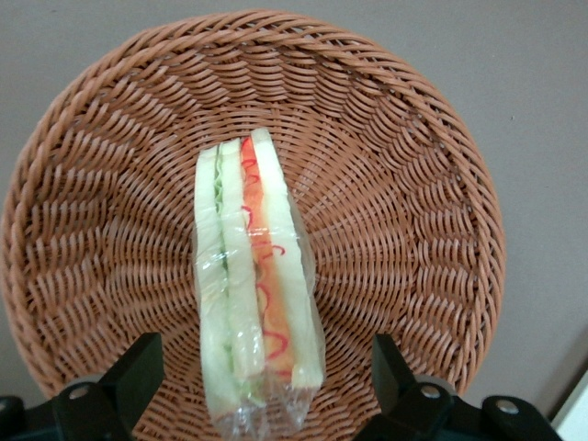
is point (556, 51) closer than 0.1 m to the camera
No.
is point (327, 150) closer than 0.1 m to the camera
No.
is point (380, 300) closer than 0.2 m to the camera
No.
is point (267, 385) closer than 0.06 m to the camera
No.
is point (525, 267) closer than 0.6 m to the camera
Yes.
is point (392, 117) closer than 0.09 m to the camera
No.
